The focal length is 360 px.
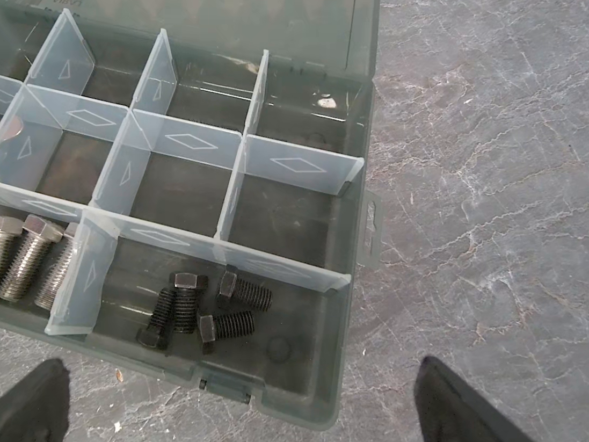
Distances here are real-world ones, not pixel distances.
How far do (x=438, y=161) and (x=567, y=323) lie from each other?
123 millimetres

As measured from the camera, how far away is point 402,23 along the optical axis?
0.327 m

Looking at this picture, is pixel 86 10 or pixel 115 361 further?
pixel 86 10

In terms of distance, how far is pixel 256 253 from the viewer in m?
0.189

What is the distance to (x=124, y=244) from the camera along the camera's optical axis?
0.233 metres

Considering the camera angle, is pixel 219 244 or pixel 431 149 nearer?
pixel 219 244

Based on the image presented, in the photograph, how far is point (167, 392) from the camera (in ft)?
0.717

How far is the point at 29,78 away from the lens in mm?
202

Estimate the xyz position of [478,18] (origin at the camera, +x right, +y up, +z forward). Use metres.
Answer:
(0.165, 0.175, 0.340)

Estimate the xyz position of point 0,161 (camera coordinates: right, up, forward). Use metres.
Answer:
(-0.182, 0.034, 0.197)

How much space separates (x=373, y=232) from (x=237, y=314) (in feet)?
0.357

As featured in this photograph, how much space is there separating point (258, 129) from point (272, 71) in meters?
0.044

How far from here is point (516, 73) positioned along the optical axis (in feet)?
1.067

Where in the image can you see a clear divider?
(80, 282)

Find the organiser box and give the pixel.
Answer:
(176,199)

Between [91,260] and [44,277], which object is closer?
[91,260]

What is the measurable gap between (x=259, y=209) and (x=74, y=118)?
0.145 metres

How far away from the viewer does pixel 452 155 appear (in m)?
0.293

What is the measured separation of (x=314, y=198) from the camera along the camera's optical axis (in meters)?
0.263
